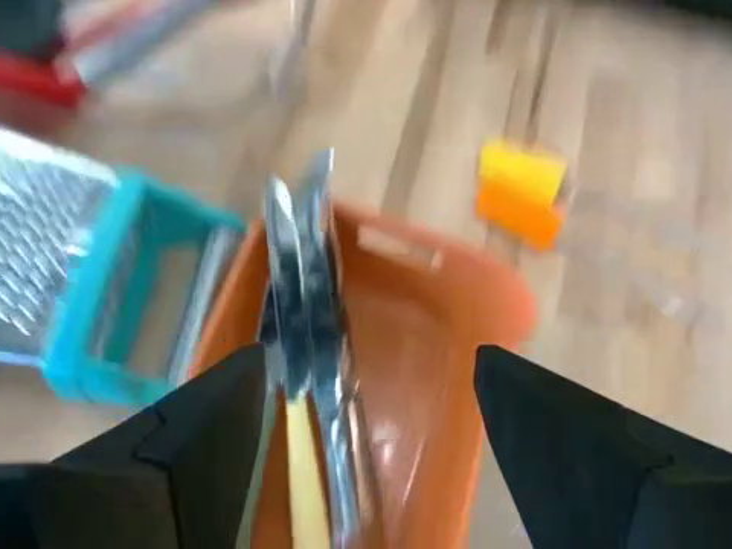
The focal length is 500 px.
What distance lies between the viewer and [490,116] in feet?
1.255

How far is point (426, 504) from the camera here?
0.269 metres

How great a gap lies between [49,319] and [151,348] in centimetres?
7.3

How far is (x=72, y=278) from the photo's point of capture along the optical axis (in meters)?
0.208

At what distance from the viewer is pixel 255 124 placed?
353mm

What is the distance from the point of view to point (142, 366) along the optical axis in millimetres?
265

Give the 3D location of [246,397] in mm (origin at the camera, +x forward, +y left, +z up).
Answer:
(87, 22, -22)

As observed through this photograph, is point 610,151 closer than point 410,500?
No

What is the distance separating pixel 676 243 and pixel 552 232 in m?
0.094

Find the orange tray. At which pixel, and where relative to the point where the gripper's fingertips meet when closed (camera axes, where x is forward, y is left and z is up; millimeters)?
(493, 311), offset (150, -63, 1)

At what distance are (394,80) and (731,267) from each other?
0.903ft

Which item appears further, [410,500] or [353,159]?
[353,159]

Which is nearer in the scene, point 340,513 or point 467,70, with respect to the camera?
point 340,513

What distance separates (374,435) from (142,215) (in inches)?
6.83

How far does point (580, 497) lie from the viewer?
0.073m

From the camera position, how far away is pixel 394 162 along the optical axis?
0.357m

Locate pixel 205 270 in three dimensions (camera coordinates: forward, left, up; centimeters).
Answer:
(26.1, 8.7, 0.2)

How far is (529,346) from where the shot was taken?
320 millimetres
